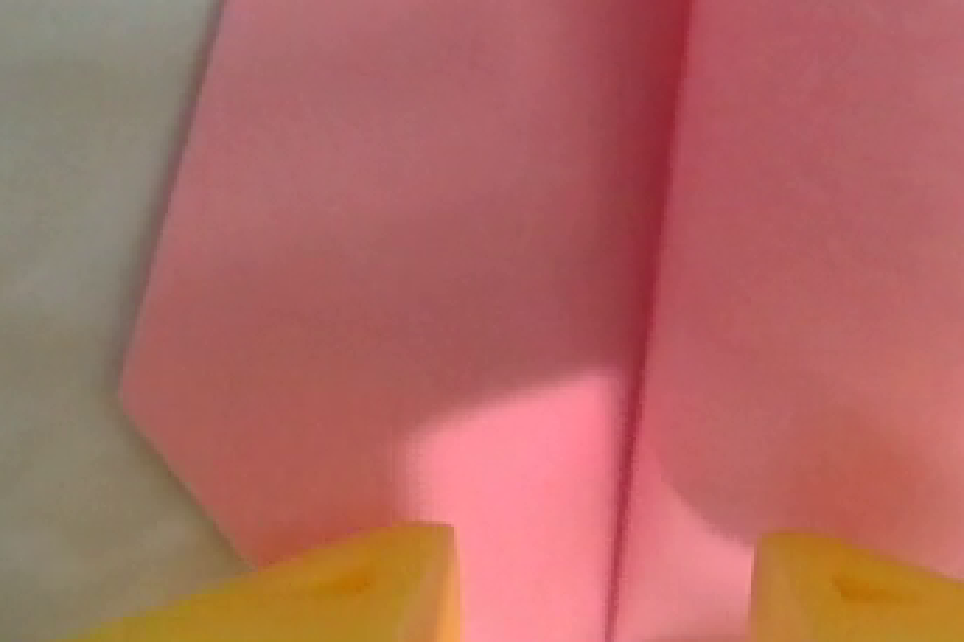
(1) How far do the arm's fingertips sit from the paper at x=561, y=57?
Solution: 4.5 cm
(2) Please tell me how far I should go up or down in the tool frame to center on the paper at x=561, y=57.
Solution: 4.0 cm up
